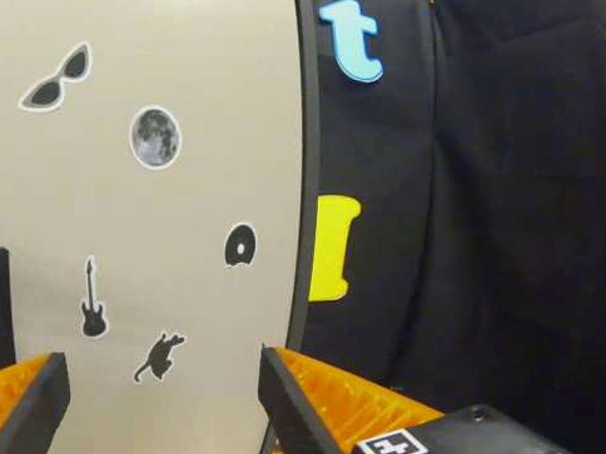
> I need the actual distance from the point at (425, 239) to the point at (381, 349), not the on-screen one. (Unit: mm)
About 407 mm
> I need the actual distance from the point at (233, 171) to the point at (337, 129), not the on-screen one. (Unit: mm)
About 767 mm
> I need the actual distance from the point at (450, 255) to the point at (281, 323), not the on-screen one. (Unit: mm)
About 889 mm
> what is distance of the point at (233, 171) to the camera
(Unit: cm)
About 32.8 cm
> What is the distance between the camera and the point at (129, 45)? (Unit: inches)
About 9.0 in
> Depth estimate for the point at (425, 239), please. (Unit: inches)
About 49.3 in
